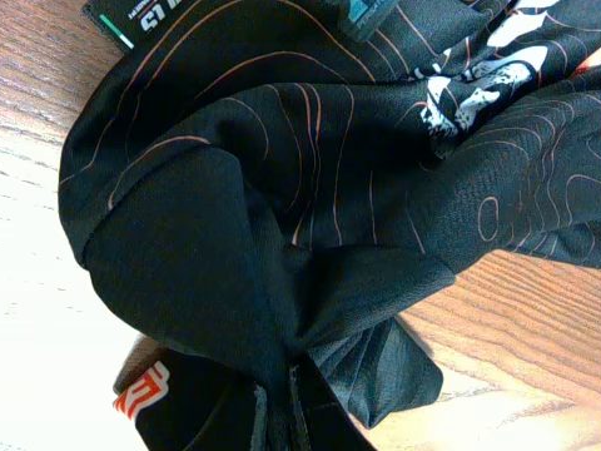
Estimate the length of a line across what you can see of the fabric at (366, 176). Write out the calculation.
Real size ≈ 17.5 cm
Edge pixels: (366, 40), (366, 425)
Size in the image = 425 - 40 = 385 px
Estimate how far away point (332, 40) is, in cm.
14.6
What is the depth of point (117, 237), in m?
0.114
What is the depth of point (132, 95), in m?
0.128
